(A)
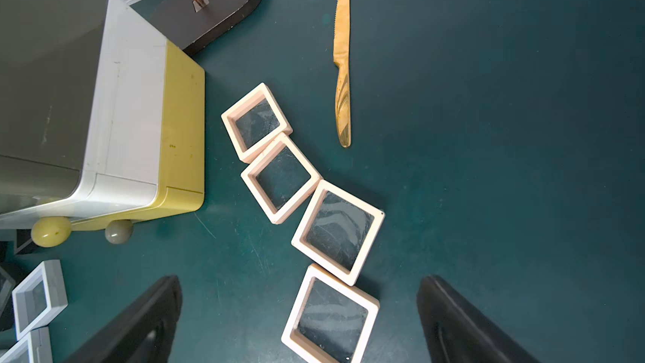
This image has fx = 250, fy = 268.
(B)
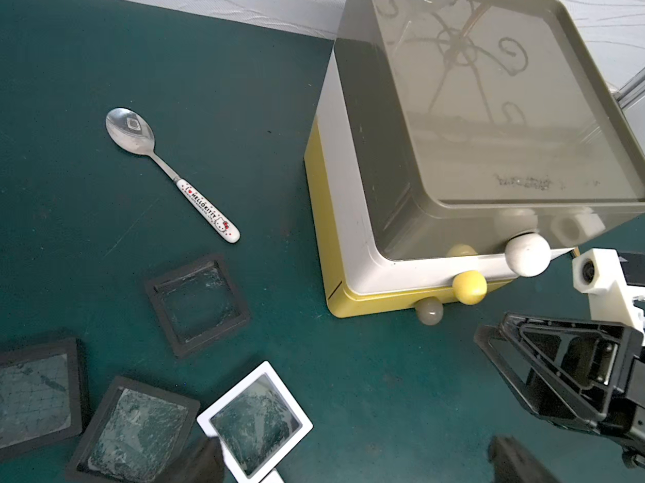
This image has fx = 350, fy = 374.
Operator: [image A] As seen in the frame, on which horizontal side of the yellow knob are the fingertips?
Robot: Right
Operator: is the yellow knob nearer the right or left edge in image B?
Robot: Right
